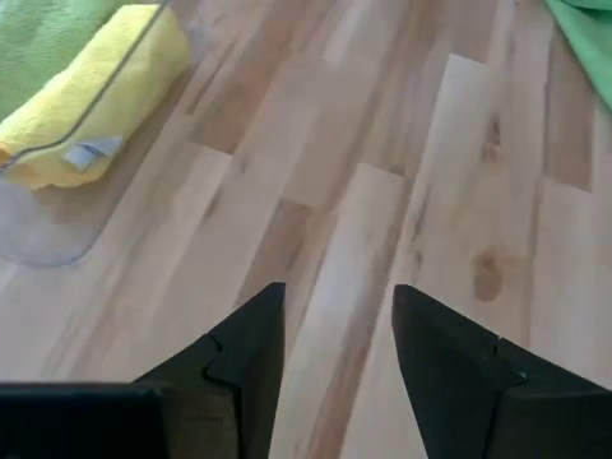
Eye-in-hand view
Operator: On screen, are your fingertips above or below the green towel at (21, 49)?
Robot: Below.
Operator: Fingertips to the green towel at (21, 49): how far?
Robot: 289 millimeters.
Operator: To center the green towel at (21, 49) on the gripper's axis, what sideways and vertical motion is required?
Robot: 199 millimeters to the left / 78 millimeters up.
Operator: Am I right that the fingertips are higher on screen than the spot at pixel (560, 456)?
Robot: Yes.
